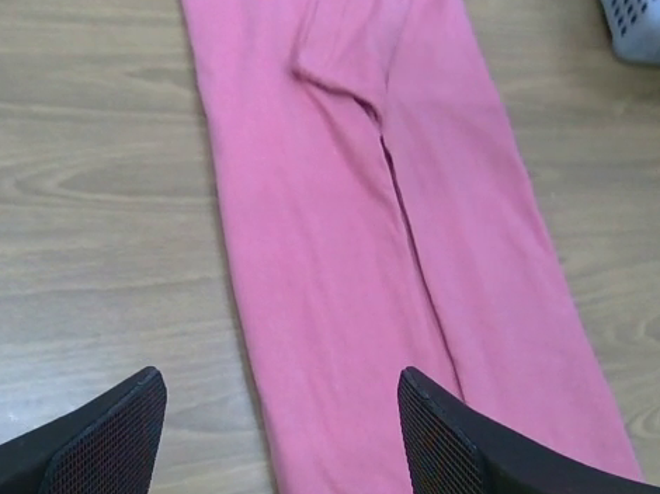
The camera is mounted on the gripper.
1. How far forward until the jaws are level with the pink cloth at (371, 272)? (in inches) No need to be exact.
Close to 6 inches.
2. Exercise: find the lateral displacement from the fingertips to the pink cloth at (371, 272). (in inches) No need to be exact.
2 inches right.
